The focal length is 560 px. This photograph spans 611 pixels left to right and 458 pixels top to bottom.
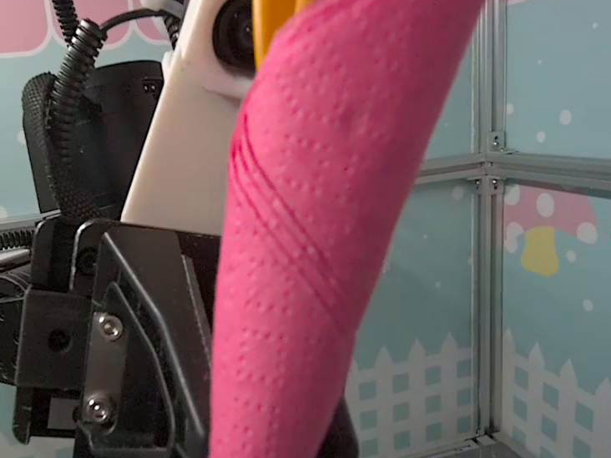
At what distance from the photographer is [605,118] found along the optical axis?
749 millimetres

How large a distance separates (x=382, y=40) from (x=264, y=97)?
0.015 m

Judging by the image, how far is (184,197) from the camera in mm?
166

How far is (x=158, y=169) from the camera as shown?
6.44 inches

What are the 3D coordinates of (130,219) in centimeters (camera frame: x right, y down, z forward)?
(-5.5, -0.3, 16.8)

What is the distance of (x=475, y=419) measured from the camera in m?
1.021

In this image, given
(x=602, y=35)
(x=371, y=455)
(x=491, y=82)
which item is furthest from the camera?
(x=371, y=455)

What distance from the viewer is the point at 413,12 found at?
0.065 m

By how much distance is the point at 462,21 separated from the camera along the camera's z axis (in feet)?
0.218

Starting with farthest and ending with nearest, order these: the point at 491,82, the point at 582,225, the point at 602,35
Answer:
the point at 491,82, the point at 582,225, the point at 602,35

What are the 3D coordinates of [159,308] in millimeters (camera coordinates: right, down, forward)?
(-33, 16, 120)

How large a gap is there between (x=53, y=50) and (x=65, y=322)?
644 mm

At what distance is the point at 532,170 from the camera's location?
0.838 metres

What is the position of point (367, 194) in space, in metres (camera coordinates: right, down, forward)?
(0.007, -0.004, 0.068)

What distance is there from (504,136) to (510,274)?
20.3cm

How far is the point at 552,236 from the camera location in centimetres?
85.3

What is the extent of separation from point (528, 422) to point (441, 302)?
0.219 metres

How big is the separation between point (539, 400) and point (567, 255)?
0.228 meters

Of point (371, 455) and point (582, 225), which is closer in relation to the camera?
point (582, 225)

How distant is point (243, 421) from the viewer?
71 mm

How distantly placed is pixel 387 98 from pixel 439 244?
2.937 feet

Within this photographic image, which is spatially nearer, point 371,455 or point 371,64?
point 371,64

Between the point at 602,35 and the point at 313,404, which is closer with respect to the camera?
the point at 313,404
